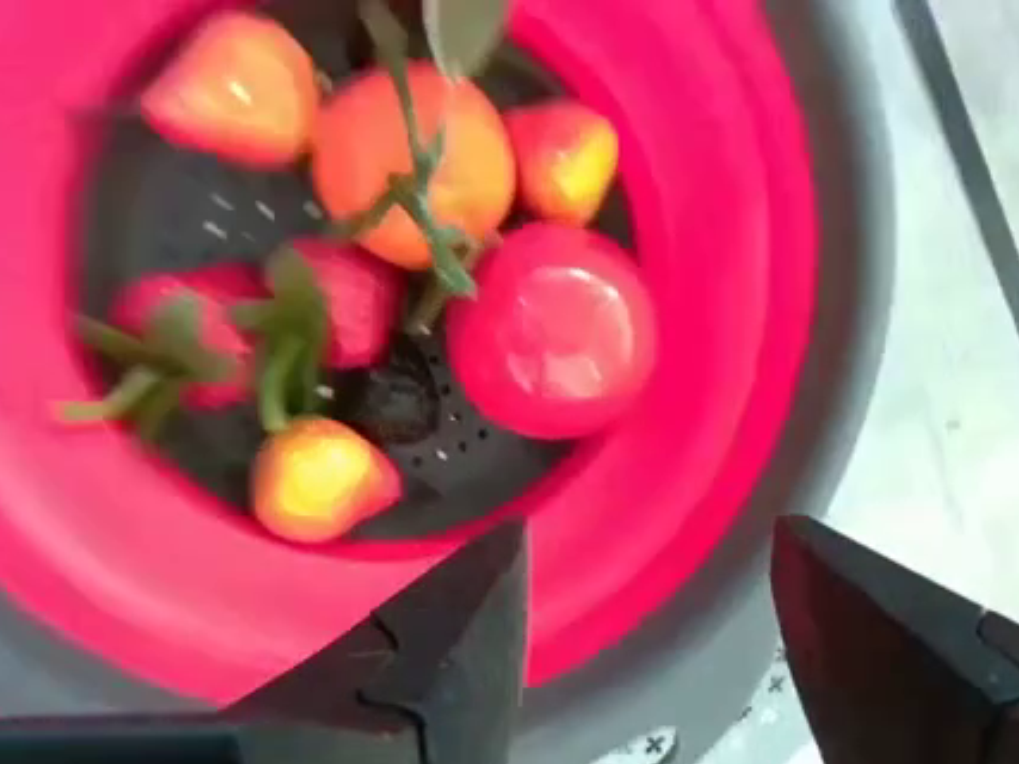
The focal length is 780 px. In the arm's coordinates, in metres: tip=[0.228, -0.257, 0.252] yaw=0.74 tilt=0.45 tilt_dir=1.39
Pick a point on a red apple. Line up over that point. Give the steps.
Red apple: pixel (550, 333)
Spot straight below the gripper: (483, 455)
Gap right in the image ≈ 0.009 m
Gap up in the image ≈ 0.034 m
Image right, in the arm's axes = (cos(yaw), sin(yaw)) = (cos(0.74), sin(0.74)) = (0.738, 0.674)
Image up, in the arm's axes = (-sin(yaw), cos(yaw)) = (-0.674, 0.738)
Move = gap right × image right + gap up × image up = 0.009 × (0.738, 0.674) + 0.034 × (-0.674, 0.738) = (-0.016, 0.031) m
New position = tip + move = (0.228, -0.257) + (-0.016, 0.031) = (0.212, -0.226) m
Distance to move = √((-0.016)² + 0.031²) = 0.035 m
Lined up before moving (within 0.02 m)? 0.035 ≥ 0.02, so no
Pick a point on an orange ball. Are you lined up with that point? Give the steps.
Orange ball: pixel (383, 146)
Spot straight below the gripper: (483, 455)
Gap right in the image ≈ -0.029 m
Gap up in the image ≈ 0.072 m
Image right, in the arm's axes = (cos(yaw), sin(yaw)) = (cos(0.74), sin(0.74)) = (0.738, 0.674)
Image up, in the arm's axes = (-sin(yaw), cos(yaw)) = (-0.674, 0.738)
Move = gap right × image right + gap up × image up = -0.029 × (0.738, 0.674) + 0.072 × (-0.674, 0.738) = (-0.070, 0.034) m
New position = tip + move = (0.228, -0.257) + (-0.070, 0.034) = (0.158, -0.223) m
Distance to move = √((-0.070)² + 0.034²) = 0.078 m
Lined up (within 0.02 m)? 0.078 ≥ 0.02, so no
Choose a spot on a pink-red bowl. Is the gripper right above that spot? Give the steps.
Pink-red bowl: pixel (743, 216)
Spot straight below the gripper: (483, 455)
Gap right in the image ≈ 0.057 m
Gap up in the image ≈ 0.063 m
Image right, in the arm's axes = (cos(yaw), sin(yaw)) = (cos(0.74), sin(0.74)) = (0.738, 0.674)
Image up, in the arm's axes = (-sin(yaw), cos(yaw)) = (-0.674, 0.738)
Move = gap right × image right + gap up × image up = 0.057 × (0.738, 0.674) + 0.063 × (-0.674, 0.738) = (0.000, 0.085) m
New position = tip + move = (0.228, -0.257) + (0.000, 0.085) = (0.228, -0.172) m
Distance to move = √(0.000² + 0.085²) = 0.085 m
Lined up (within 0.02 m)? 0.085 ≥ 0.02, so no
